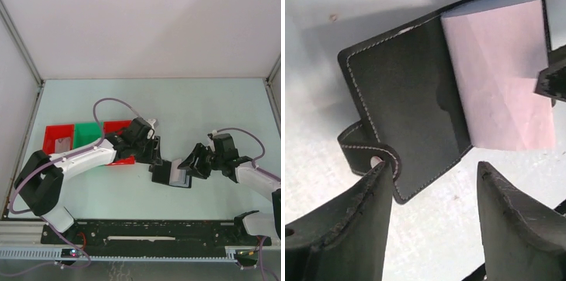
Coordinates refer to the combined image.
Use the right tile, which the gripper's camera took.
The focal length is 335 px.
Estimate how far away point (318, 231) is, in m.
0.075
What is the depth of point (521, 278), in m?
0.067
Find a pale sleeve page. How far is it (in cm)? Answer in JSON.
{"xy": [502, 74], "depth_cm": 20.5}
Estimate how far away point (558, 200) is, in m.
0.336
